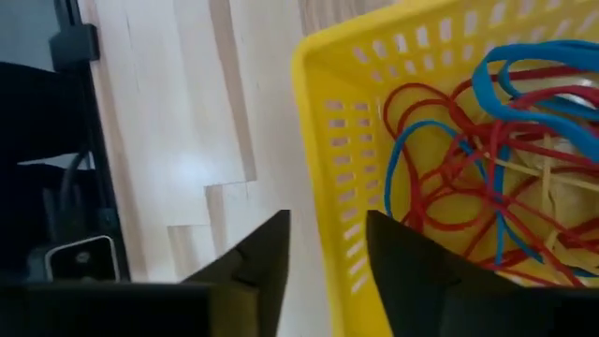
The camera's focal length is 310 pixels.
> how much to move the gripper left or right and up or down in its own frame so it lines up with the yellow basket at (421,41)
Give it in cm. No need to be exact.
3 cm right and 6 cm up.
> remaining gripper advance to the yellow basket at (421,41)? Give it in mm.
Approximately 12 mm.
